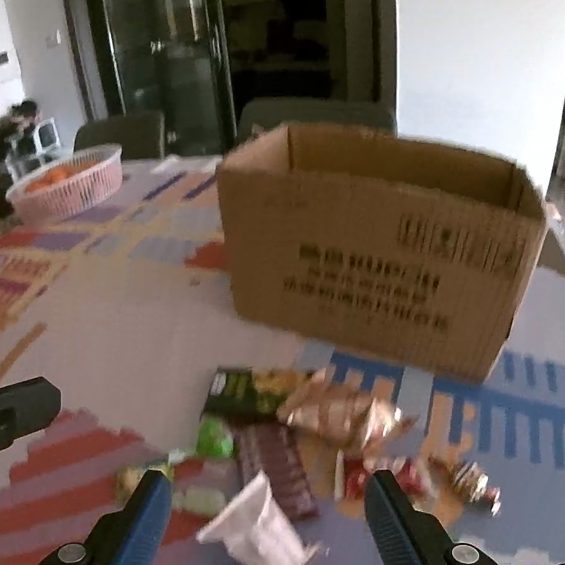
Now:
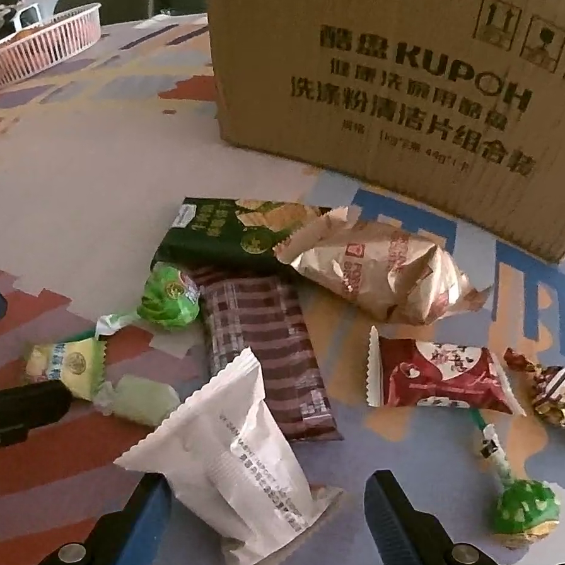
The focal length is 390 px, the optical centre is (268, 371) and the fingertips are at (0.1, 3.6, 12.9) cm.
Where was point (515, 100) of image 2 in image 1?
[429, 283]
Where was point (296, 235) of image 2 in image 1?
[290, 398]
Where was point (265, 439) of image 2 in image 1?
[274, 518]
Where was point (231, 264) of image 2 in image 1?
[252, 416]
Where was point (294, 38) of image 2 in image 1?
[283, 251]
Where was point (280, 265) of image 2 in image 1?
[280, 420]
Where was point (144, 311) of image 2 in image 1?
[199, 449]
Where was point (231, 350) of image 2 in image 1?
[254, 471]
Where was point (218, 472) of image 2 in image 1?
[251, 537]
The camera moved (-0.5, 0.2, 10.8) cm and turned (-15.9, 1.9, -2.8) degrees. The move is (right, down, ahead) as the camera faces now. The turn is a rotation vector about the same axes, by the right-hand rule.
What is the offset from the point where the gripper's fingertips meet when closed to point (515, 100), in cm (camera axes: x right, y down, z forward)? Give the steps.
Same point in image 1: (429, 283)
Lens distortion: too large to triangulate
Depth ≈ 11.7 cm
Right of the camera ≈ 11.2 cm
Down from the camera ≈ -12.3 cm
From the fingertips = (right, down, depth) − fingertips = (11.2, -12.3, 11.7) − (0.1, 3.6, 12.9) = (11.1, -15.9, -1.2) cm
Is that point where the fingertips would close? no
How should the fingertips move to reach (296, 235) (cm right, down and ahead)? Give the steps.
Same point in image 1: (290, 398)
Lens distortion: too large to triangulate
Depth ≈ 15.4 cm
Right of the camera ≈ 1.2 cm
Down from the camera ≈ -5.6 cm
From the fingertips = (right, down, depth) − fingertips = (1.2, -5.6, 15.4) − (0.1, 3.6, 12.9) = (1.1, -9.2, 2.5) cm
Is that point where the fingertips would close? no
